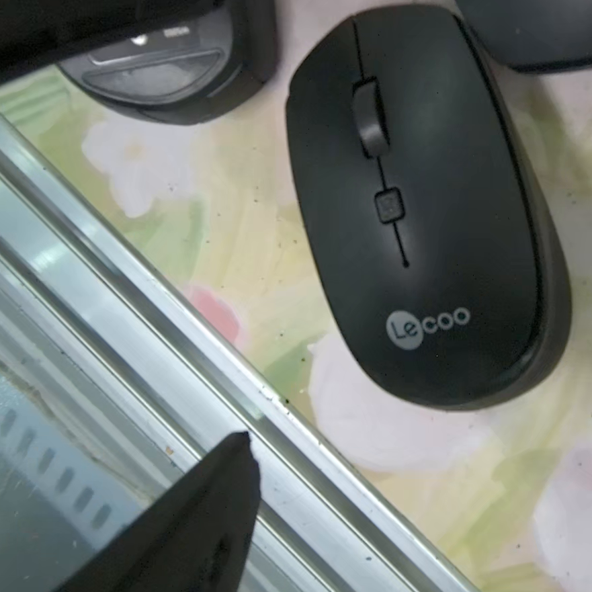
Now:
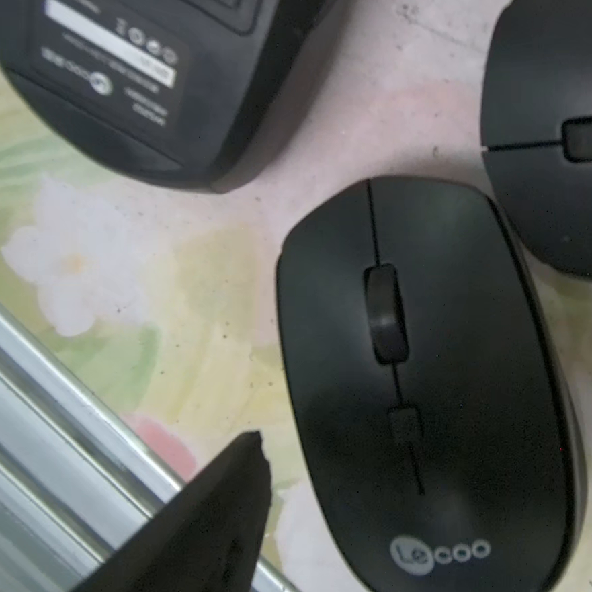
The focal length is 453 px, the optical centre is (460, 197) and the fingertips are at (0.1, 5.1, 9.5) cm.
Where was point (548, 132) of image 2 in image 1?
out of view
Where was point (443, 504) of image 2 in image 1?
[426, 275]
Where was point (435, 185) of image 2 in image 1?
[408, 9]
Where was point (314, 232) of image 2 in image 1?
[312, 66]
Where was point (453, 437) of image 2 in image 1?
[430, 214]
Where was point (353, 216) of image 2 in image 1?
[342, 45]
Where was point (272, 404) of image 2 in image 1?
[298, 260]
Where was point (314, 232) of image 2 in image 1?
[311, 66]
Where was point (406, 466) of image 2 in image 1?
[392, 244]
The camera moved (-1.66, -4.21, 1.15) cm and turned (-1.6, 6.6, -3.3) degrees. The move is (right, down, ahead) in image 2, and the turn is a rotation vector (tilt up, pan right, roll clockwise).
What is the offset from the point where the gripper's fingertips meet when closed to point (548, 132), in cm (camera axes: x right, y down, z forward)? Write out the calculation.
Match in image 1: out of view, so can't triangulate
Estimated depth: about 7.8 cm
Right of the camera = (x - centre x) * depth / focal length = (548 - 460) * 7.8 / 453 = 1.5 cm
Down from the camera = (y - centre y) * depth / focal length = (132 - 197) * 7.8 / 453 = -1.1 cm
From the fingertips = (right, down, depth) - fingertips = (1.5, -1.1, 7.8) - (0.1, 5.1, 9.5) = (1.4, -6.2, -1.7) cm
Would closing now pinch that exact spot? no
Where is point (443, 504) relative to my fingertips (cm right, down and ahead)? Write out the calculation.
Match in image 1: (426, 275)
Lens distortion: small
With the camera's turn undone = (426, 275) rotated by (1.6, -6.6, 3.3) degrees = (369, 260)
Disparity in y = 260 - 504 = -244 px
Pixels from centre = 260 - 197 = 63 px
Depth = (focal length * move down - pixels from centre * move ahead) / disparity = (453 * (-4.21) - 63 * 1.15) / (-244) = (-1907.13 - 72.45) / (-244) = -1979.58 / (-244) = 8.1 cm
Right of the camera: about -0.3 cm
Down from the camera: about 5.1 cm
From the fingertips = (right, down, depth) - fingertips = (-0.3, 5.1, 8.1) - (0.1, 5.1, 9.5) = (-0.4, 0.0, -1.4) cm
Would closing now pinch that exact spot? yes
